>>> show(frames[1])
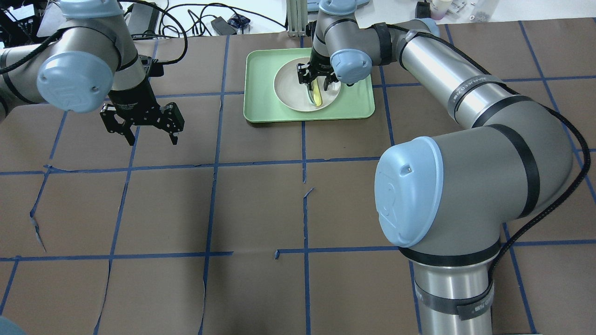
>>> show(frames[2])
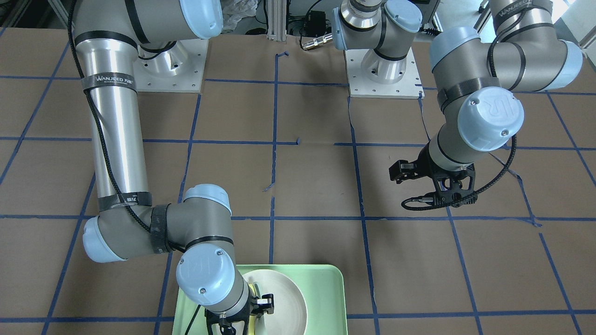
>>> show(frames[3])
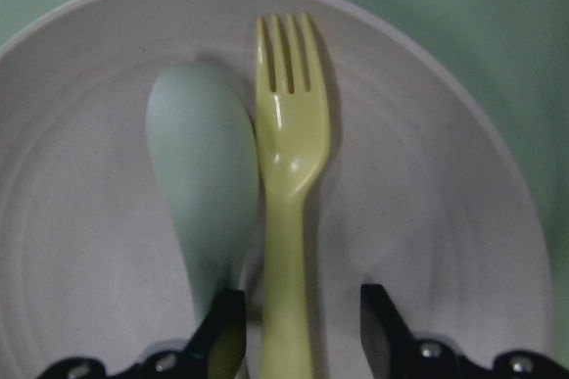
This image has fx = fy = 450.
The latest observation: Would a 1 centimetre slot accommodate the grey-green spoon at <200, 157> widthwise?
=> no
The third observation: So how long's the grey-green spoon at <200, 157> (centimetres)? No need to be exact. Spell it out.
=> seven centimetres
